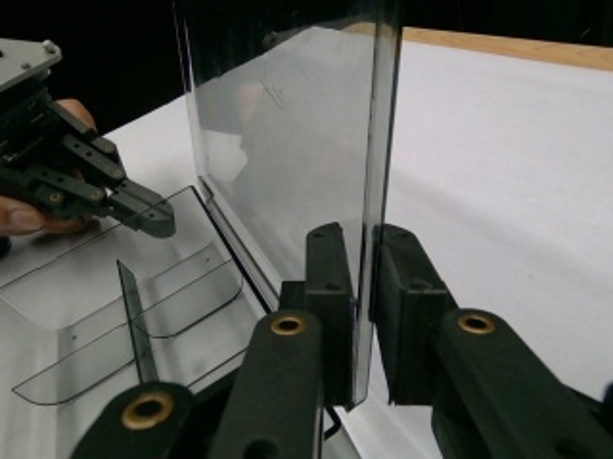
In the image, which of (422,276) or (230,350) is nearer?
(422,276)

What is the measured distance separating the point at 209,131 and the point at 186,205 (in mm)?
51

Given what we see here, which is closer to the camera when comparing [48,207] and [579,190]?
[579,190]

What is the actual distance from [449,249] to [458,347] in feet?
0.521

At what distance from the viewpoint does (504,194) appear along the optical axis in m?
0.231

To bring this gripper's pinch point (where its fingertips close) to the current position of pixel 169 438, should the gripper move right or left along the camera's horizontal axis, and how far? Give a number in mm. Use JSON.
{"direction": "left", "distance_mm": 31}

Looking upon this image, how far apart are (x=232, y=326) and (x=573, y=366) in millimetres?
153

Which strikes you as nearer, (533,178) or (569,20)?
(533,178)

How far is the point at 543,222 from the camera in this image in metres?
0.207

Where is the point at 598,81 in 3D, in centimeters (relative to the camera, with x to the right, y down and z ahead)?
(20.5, -10.4, 28.1)

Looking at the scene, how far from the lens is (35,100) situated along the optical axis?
0.243 m

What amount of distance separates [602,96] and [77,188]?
34.1cm

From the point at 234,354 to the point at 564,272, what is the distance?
15.7 cm

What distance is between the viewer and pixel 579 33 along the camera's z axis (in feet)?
3.966

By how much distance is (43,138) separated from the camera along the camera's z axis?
0.262 m

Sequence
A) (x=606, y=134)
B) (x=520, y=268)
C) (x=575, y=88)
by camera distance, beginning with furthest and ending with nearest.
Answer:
1. (x=575, y=88)
2. (x=606, y=134)
3. (x=520, y=268)

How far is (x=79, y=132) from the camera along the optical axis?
27.6 centimetres

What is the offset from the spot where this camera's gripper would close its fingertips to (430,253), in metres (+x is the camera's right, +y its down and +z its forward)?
(0.052, 0.004, 0.104)

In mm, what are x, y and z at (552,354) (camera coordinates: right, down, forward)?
(96, 49, 158)

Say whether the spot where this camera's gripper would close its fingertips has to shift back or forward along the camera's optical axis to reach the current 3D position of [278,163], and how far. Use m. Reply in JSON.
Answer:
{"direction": "forward", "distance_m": 0.027}

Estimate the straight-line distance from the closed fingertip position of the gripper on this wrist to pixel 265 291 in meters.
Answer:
0.063

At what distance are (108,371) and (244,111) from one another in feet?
0.497

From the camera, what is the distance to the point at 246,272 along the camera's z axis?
180mm

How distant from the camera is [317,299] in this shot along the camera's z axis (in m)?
0.078

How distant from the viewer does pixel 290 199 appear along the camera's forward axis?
134 mm

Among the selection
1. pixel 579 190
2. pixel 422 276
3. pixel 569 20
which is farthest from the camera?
pixel 569 20

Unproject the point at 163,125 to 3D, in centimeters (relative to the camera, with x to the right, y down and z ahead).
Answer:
(-16.2, -11.9, 47.9)
